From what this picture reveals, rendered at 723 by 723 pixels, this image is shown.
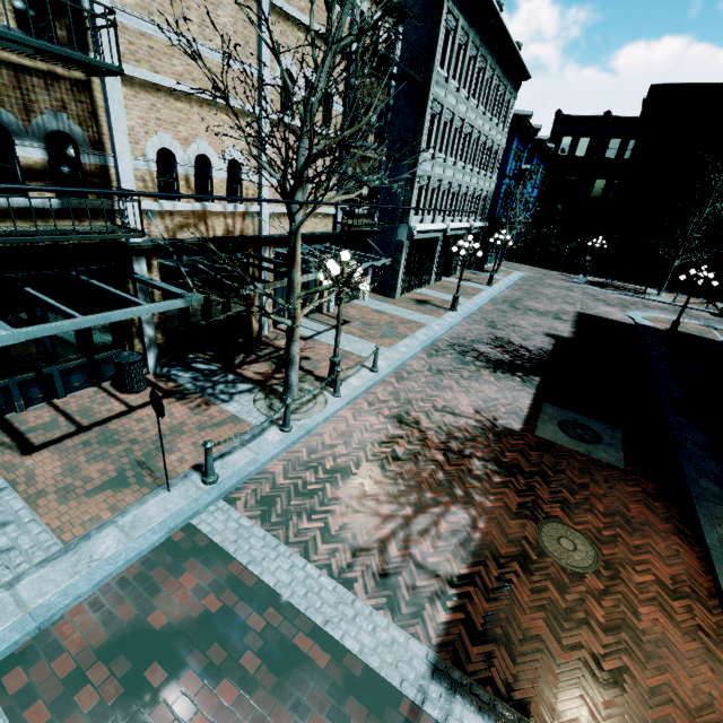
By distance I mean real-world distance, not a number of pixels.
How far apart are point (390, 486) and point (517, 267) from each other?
34.1 meters

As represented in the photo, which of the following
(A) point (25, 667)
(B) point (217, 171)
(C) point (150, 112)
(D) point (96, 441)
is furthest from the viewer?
(B) point (217, 171)

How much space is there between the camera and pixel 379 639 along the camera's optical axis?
4.72 m

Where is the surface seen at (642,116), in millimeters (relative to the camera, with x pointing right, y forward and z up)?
(28078, 36156, 24462)

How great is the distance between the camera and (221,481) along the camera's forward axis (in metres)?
6.60

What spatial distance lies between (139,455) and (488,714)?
267 inches

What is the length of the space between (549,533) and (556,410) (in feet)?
16.5

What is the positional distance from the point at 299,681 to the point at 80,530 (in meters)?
3.93

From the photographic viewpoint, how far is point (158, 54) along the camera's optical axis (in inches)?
300

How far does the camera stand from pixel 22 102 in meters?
6.16

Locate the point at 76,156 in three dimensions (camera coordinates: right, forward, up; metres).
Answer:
(-5.62, 7.12, 4.04)

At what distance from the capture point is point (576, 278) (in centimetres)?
3275

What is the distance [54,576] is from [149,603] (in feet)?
4.37

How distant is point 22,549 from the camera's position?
5.09 meters

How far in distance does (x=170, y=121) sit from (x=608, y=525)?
496 inches

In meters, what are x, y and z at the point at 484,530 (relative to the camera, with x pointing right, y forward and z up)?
(2.21, 6.51, -3.04)

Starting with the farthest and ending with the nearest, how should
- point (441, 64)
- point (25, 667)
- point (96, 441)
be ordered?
point (441, 64) → point (96, 441) → point (25, 667)

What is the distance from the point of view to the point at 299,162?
6.82 m

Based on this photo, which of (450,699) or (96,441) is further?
(96,441)

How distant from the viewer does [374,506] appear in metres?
6.70

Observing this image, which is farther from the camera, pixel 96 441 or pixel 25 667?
pixel 96 441

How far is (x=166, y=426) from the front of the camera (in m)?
7.85

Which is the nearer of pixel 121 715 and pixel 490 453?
pixel 121 715
